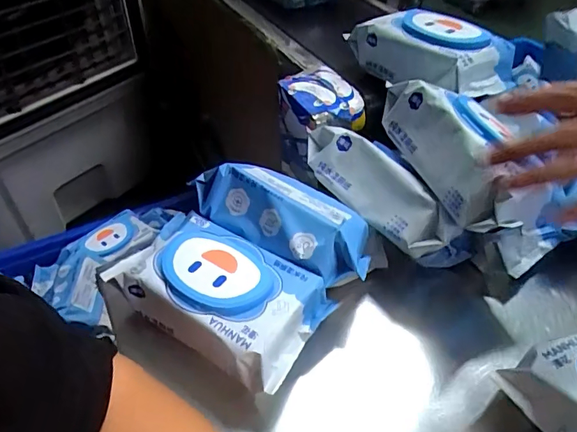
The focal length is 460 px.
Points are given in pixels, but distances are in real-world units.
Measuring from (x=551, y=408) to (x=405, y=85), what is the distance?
31.4 centimetres

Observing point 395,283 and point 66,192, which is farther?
point 66,192

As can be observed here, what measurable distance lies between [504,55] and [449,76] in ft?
0.25

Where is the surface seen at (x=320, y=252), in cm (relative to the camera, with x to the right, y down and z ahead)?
(2.9, 3.3, 41.4)

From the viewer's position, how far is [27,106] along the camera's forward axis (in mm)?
1019

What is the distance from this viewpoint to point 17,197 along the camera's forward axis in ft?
3.77

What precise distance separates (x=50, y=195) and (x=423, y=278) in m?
1.05

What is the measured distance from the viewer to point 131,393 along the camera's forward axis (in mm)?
321

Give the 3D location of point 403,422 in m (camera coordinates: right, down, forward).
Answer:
(0.115, 0.209, 0.463)

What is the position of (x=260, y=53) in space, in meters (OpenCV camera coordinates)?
(-0.049, -0.290, 0.817)

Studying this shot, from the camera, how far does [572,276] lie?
53.4 cm

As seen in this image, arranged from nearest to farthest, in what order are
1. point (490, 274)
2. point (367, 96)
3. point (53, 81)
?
point (490, 274), point (367, 96), point (53, 81)

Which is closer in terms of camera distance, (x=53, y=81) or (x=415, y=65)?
(x=415, y=65)

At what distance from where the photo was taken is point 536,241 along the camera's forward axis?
1.602ft

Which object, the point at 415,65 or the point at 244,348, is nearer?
the point at 244,348

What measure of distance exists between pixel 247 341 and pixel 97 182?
109.8cm

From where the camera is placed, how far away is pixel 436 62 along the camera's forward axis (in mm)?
499

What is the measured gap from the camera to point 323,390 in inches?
18.84

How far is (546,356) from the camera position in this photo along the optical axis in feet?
1.18

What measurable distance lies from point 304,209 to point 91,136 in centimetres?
101.1

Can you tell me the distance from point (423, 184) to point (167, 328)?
0.28m

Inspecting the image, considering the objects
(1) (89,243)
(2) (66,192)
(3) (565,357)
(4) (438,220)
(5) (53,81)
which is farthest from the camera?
(2) (66,192)

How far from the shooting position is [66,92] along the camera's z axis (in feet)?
3.51
